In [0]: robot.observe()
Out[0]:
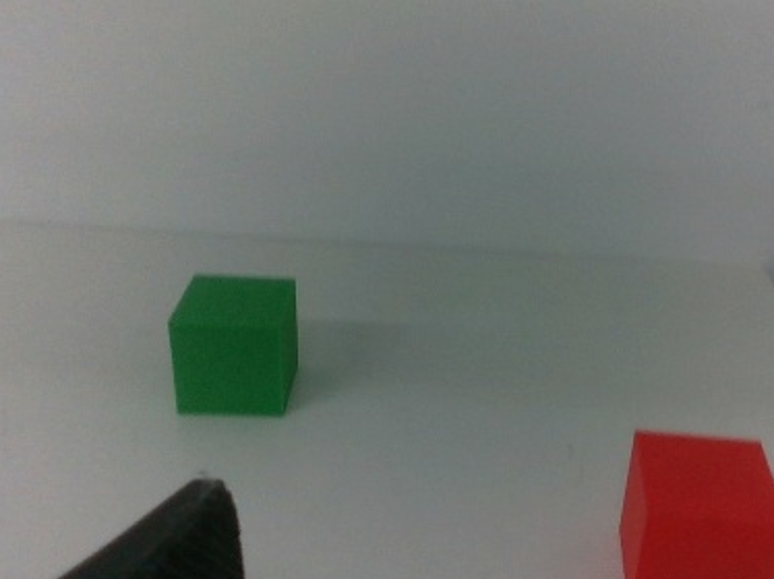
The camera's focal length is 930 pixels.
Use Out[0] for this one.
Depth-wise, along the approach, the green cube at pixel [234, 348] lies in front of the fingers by 30 centimetres.
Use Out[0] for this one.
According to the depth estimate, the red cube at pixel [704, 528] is 33 centimetres from the camera.
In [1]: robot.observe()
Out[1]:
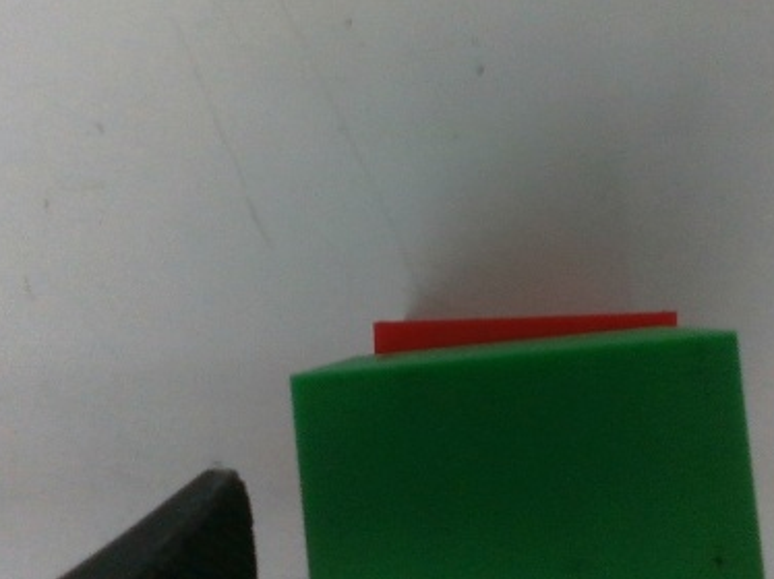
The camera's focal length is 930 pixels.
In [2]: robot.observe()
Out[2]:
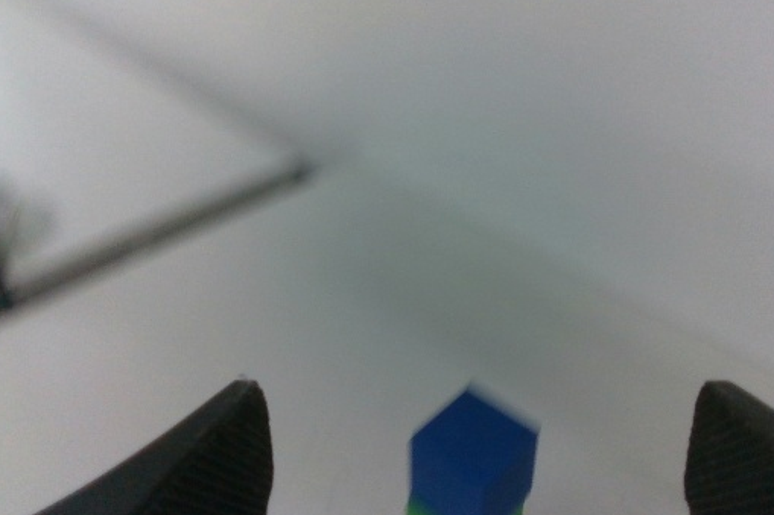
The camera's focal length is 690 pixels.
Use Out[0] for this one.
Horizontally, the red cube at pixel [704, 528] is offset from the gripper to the right.
